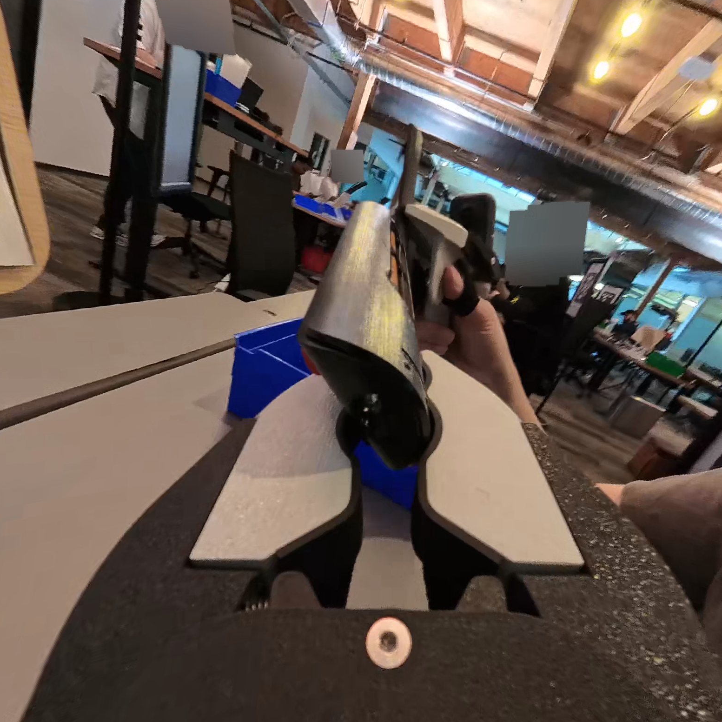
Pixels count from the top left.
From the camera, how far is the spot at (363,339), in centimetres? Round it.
8

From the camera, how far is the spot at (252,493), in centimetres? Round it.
7

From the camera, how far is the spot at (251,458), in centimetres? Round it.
8

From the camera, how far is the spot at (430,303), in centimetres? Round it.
31

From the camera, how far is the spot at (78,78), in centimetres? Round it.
429

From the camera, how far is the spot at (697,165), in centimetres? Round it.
439

